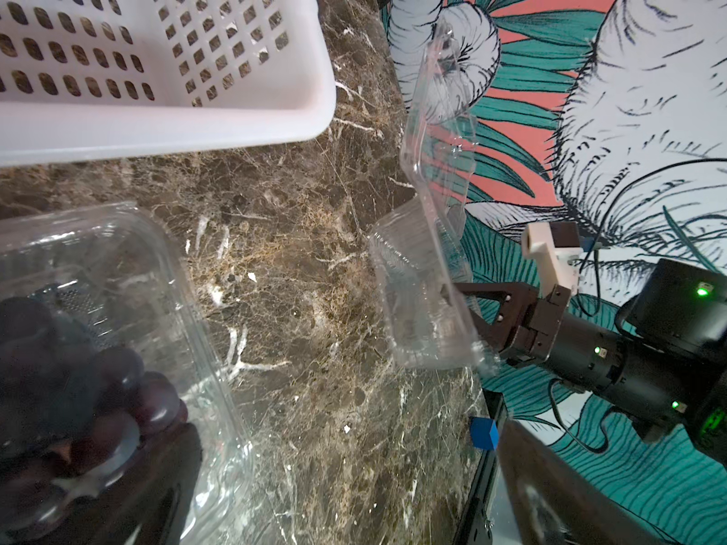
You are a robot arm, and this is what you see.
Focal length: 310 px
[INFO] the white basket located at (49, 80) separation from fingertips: 215 mm
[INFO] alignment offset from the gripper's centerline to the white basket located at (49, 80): 152 mm left, 96 mm up
